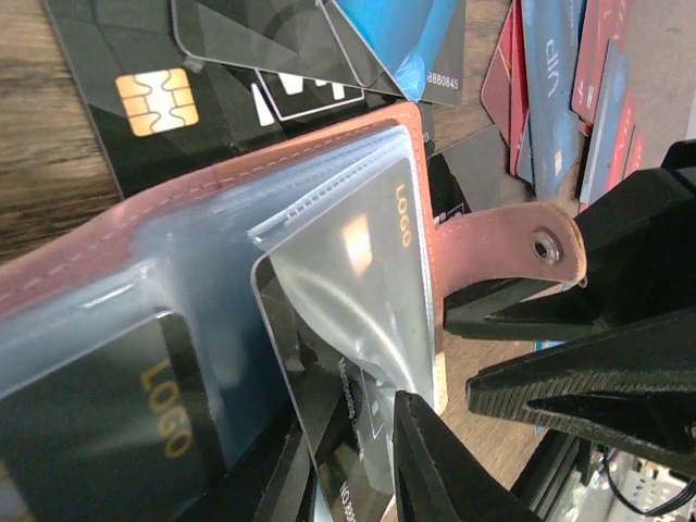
If the camera fired its flash, would the black VIP card at x=110, y=437 catch more of that light than the red VIP card at x=496, y=84? yes
If the wrist camera were aimed at the red VIP card at x=496, y=84, which way should it pan to aim at the black VIP card at x=110, y=437, right or left? left
In a mirror-image copy of this photo, is the black VIP card at x=110, y=437 to the left or right of the red VIP card at x=496, y=84? right
If a ripple spread out evenly in all directions from the camera, which object would it pass second, the black VIP card at x=110, y=437 or the red VIP card at x=496, y=84? the red VIP card
